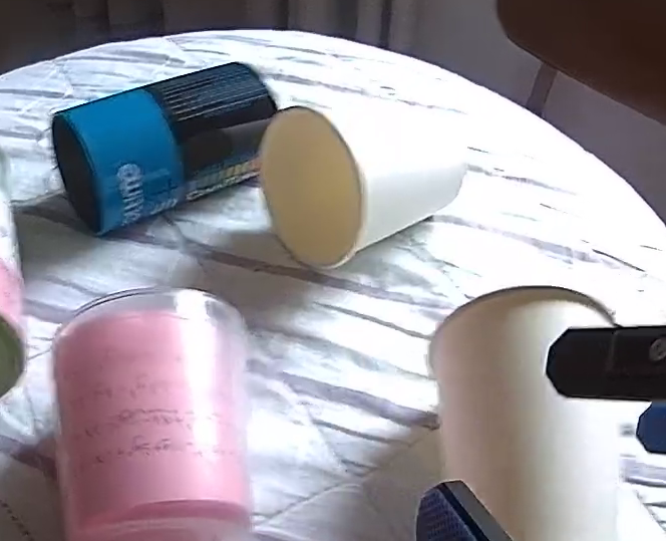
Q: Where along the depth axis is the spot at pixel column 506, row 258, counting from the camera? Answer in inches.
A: about 12.3 in
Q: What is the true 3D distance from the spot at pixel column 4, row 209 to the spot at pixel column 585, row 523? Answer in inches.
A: about 9.8 in
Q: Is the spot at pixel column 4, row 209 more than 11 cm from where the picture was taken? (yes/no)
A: yes
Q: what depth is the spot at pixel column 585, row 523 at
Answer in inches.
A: about 6.0 in
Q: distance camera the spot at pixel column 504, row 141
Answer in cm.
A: about 40.8 cm
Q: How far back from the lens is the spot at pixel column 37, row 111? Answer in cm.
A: about 38.1 cm
